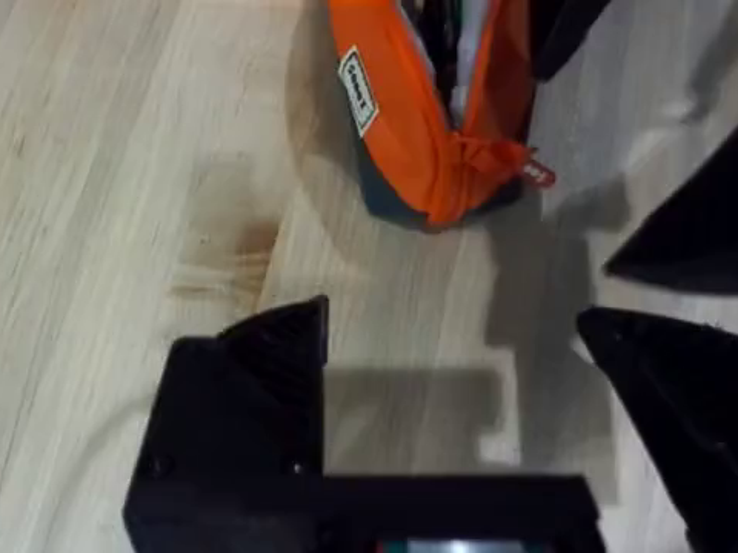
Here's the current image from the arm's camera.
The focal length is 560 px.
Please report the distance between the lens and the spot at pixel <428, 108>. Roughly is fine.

9 in.

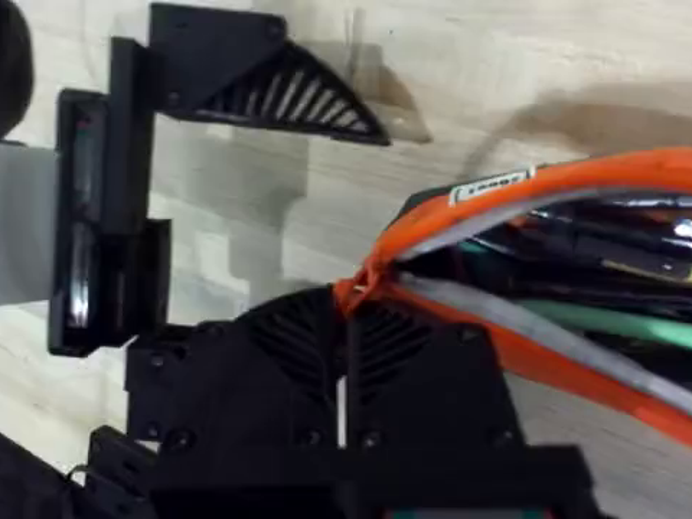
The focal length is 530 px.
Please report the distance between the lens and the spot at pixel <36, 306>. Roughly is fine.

17 in.

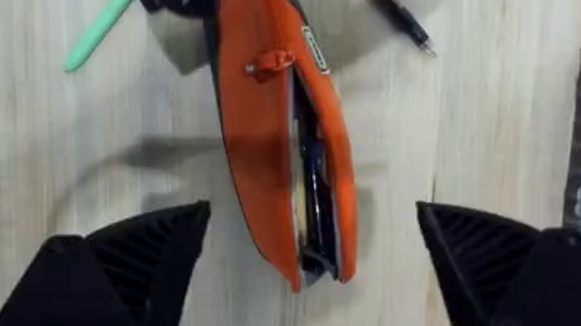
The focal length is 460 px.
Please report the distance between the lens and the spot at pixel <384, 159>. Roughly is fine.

16 in.

